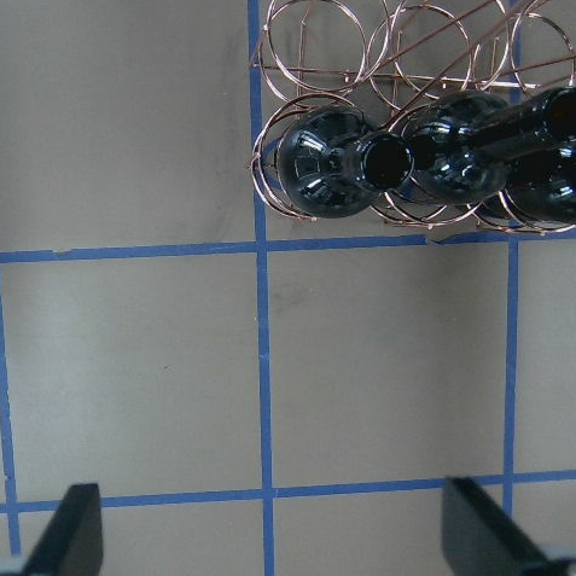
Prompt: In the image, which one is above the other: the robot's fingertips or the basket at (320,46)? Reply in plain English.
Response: In the image, the basket at (320,46) is above the robot's fingertips.

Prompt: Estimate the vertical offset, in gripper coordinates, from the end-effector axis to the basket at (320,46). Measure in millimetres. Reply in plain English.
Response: In the end effector's frame, the vertical correction needed to align with the basket at (320,46) is 239 mm up.

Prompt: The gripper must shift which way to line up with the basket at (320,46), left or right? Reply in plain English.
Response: In this image, the basket at (320,46) sits on the gripper's right.

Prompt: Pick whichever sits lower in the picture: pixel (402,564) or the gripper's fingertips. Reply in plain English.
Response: Pixel (402,564) is lower in the picture.

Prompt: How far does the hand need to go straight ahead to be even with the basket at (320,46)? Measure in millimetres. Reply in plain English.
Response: In the pointing direction, the distance still to close between the jaws and the basket at (320,46) is 358 mm.

